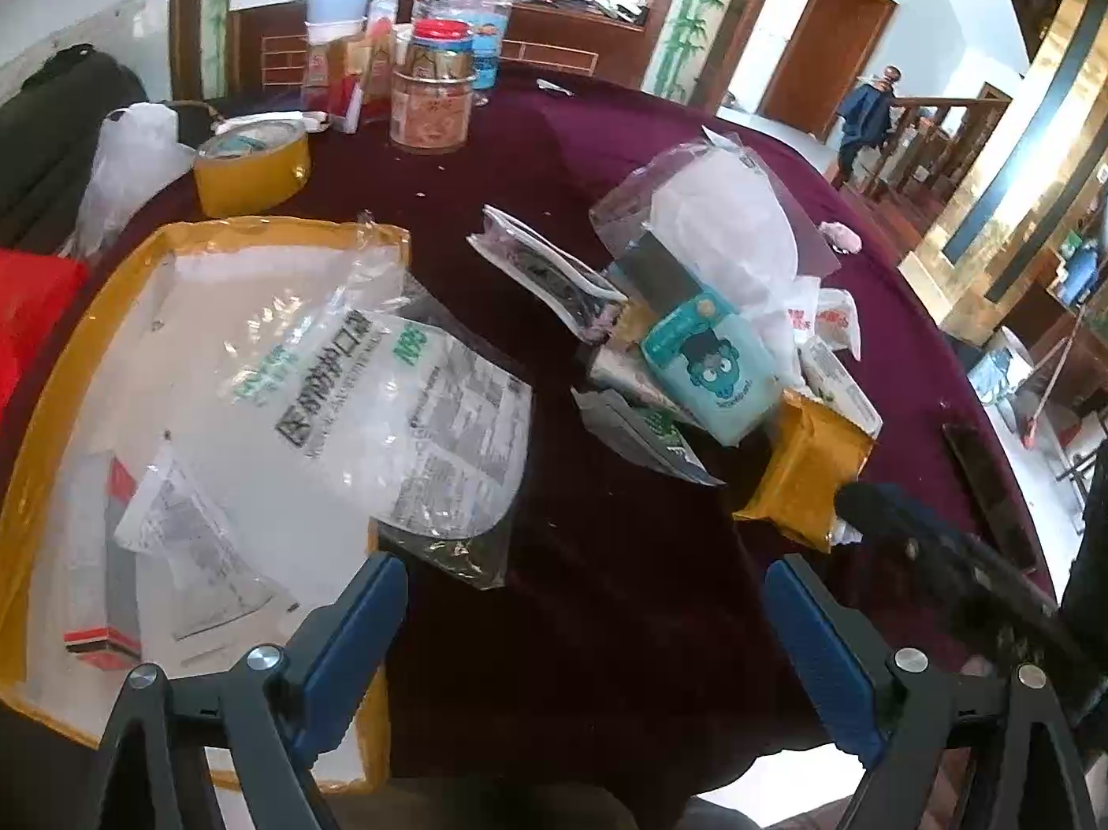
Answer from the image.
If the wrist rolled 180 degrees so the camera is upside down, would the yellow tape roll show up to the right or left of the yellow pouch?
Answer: Right
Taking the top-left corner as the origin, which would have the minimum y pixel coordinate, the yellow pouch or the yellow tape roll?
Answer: The yellow tape roll
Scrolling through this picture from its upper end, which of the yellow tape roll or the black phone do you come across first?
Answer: The yellow tape roll
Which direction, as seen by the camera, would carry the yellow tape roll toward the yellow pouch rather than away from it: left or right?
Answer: Right
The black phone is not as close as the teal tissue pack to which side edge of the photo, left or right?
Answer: Left
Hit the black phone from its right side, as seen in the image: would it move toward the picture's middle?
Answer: Yes
